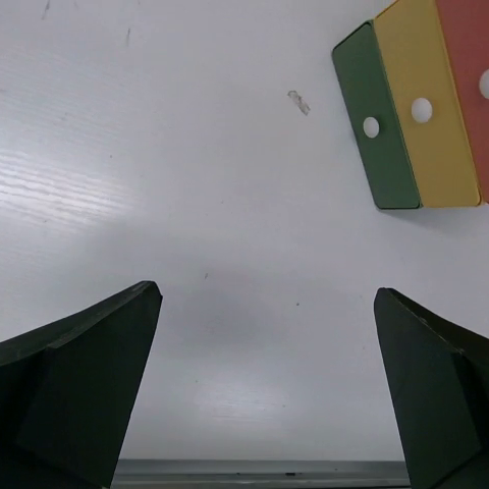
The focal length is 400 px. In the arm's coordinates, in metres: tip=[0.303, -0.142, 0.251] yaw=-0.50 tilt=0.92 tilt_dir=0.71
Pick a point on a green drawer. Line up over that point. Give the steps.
Green drawer: pixel (357, 56)
Where the gripper would land: (163, 255)
Error right in the image ~ 0.178 m
Error up in the image ~ 0.196 m
Image right, in the arm's axes = (cos(yaw), sin(yaw)) = (cos(-0.50), sin(-0.50)) = (0.878, -0.479)
Image up, in the arm's axes = (-sin(yaw), cos(yaw)) = (0.479, 0.878)
Move = error right * image right + error up * image up = 0.178 * (0.878, -0.479) + 0.196 * (0.479, 0.878) = (0.250, 0.087) m
Target = tip + move = (0.303, -0.142) + (0.250, 0.087) = (0.553, -0.055) m
Length of the move = sqrt(0.250**2 + 0.087**2) = 0.265 m
Lined up before moving (within 0.02 m)? 0.265 >= 0.02, so no
